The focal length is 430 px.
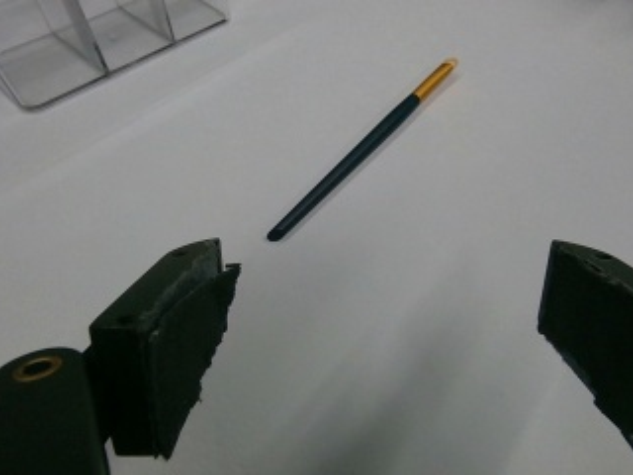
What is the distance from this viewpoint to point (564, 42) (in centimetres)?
26.4

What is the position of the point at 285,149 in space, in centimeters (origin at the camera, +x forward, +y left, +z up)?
(20.8, 1.4, 4.2)

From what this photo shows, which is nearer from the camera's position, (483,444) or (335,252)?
(483,444)

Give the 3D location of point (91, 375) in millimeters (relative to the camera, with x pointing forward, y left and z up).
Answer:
(67, 34, -21)

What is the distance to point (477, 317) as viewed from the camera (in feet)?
0.519

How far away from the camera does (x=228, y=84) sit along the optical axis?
9.26 inches

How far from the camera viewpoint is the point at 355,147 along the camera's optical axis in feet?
0.665

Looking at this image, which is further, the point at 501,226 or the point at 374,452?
the point at 501,226

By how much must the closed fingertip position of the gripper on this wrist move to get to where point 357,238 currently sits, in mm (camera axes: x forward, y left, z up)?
(66, 0, 7)

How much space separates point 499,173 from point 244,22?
0.595 ft

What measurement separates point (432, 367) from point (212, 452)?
0.076 m

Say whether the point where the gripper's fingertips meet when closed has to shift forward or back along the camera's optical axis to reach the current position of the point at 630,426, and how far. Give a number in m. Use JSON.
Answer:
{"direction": "back", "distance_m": 0.044}

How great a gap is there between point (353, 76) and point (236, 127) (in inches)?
2.93

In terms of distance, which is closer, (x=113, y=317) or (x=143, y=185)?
(x=113, y=317)

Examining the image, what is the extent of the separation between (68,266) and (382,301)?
121mm

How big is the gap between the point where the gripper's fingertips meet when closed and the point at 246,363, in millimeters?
66

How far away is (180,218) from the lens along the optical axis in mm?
184

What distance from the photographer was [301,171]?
0.200 meters

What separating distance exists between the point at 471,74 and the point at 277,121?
0.388ft

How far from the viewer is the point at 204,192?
0.630 feet

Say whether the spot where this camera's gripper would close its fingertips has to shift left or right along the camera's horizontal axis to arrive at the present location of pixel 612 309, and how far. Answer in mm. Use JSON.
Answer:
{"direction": "right", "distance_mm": 36}

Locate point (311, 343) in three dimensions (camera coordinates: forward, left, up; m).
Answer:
(0.153, 0.001, -0.038)

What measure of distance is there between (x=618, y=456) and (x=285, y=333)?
0.381 ft

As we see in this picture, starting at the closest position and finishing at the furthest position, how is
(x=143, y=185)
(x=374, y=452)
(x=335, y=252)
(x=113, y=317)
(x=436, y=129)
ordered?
(x=113, y=317) → (x=374, y=452) → (x=335, y=252) → (x=143, y=185) → (x=436, y=129)

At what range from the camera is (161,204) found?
0.188 m

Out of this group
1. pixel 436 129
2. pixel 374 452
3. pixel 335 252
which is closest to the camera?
pixel 374 452

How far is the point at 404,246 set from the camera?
177mm
